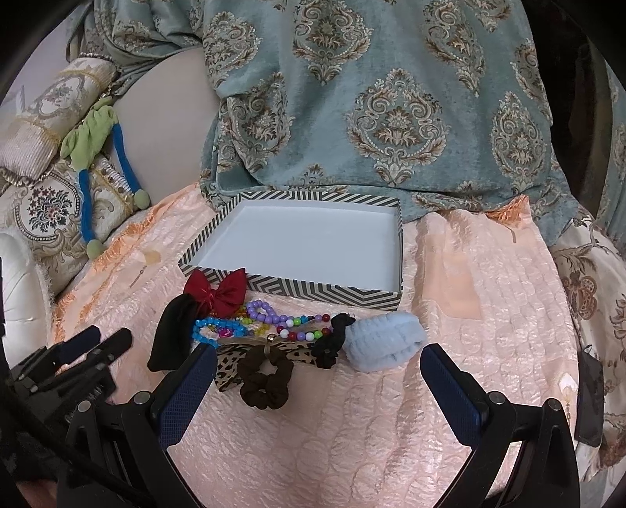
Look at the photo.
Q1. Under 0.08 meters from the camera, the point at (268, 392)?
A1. no

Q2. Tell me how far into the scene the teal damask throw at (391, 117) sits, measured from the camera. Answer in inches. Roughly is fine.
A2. About 16 inches.

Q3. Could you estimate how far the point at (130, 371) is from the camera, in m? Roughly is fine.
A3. Its depth is about 0.24 meters.

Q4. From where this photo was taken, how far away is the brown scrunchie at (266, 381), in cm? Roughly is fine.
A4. Depth: 20 centimeters.

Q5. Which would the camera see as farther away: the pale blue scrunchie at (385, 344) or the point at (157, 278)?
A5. The more distant is the point at (157, 278).

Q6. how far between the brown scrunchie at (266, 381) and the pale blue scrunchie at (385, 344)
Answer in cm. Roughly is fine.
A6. I'd say 12 centimeters.

